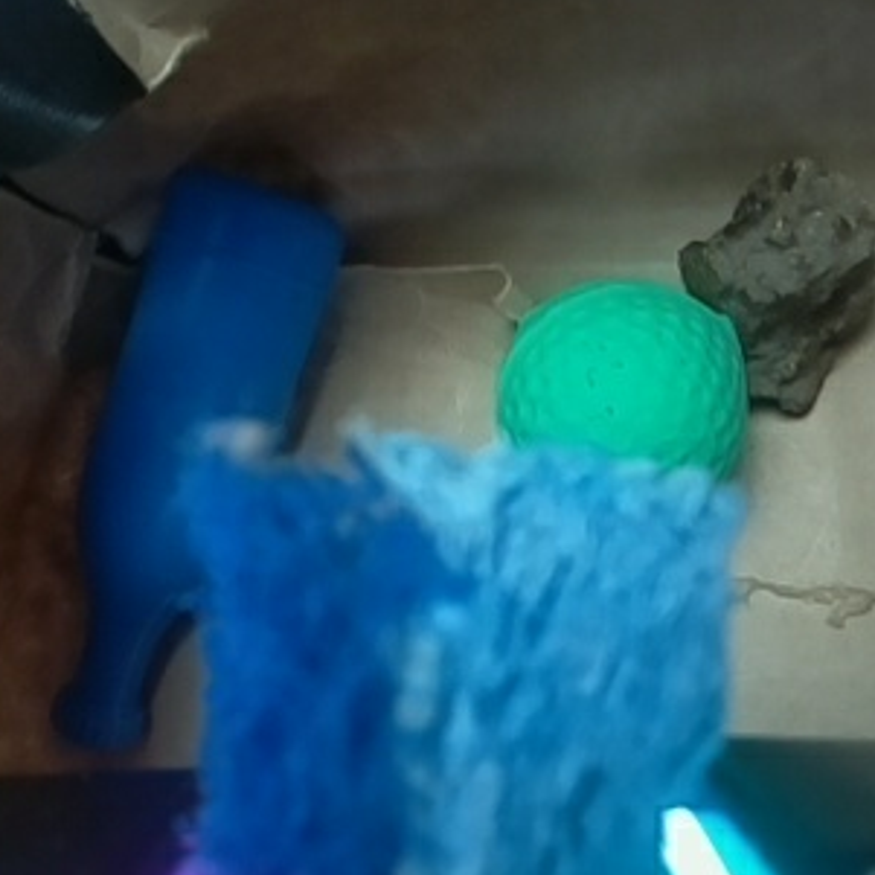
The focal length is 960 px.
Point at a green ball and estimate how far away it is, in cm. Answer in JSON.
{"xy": [620, 364], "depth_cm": 14.0}
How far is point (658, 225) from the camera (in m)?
0.177
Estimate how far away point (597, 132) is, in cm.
17.2
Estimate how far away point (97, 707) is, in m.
0.190
